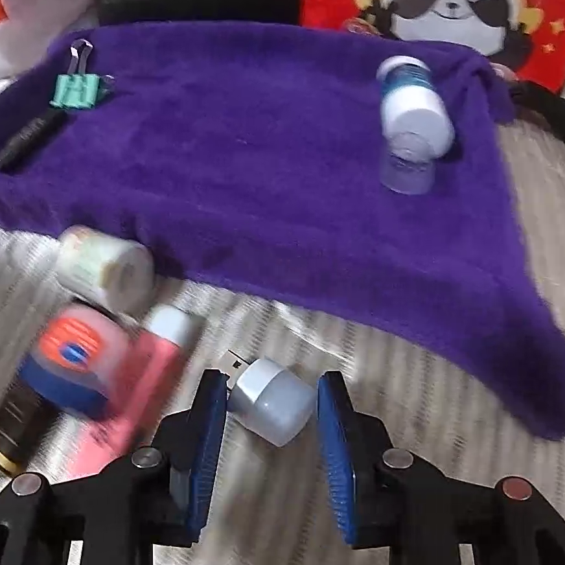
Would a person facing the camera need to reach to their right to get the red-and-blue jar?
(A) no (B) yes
B
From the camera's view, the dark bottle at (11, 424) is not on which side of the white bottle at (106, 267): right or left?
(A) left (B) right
B
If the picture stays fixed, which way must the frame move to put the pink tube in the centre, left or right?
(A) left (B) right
A
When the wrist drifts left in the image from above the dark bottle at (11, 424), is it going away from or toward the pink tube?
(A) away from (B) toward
A
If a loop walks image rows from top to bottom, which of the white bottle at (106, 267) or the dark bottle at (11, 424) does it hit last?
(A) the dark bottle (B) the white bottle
A
